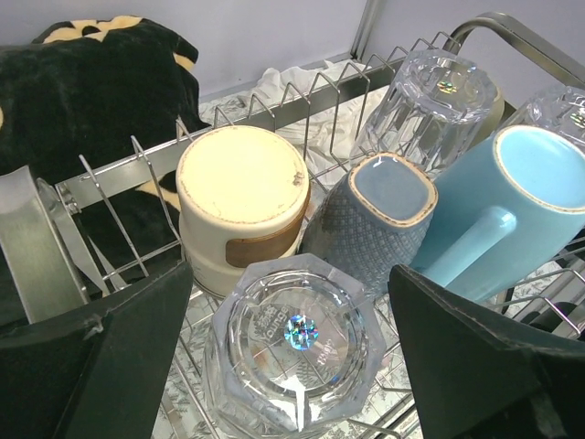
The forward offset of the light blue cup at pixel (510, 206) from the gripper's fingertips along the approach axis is 3.5 centimeters.
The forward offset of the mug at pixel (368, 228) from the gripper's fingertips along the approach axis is 2.8 centimeters.
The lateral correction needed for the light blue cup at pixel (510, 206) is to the right.
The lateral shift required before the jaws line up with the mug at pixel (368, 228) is 4.0 centimeters right.
